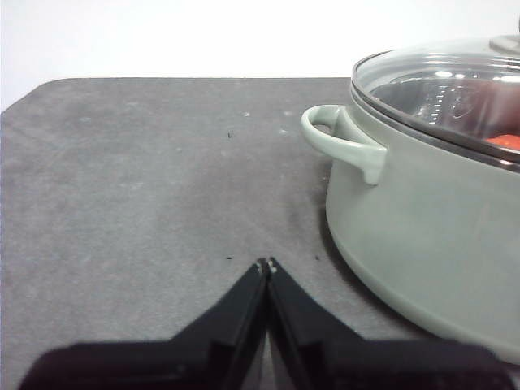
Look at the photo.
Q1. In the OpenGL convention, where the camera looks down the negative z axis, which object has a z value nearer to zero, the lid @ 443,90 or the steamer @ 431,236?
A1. The steamer.

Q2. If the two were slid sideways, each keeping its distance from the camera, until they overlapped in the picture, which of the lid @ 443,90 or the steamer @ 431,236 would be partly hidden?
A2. The lid.

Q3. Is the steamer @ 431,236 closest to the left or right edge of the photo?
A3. Right.

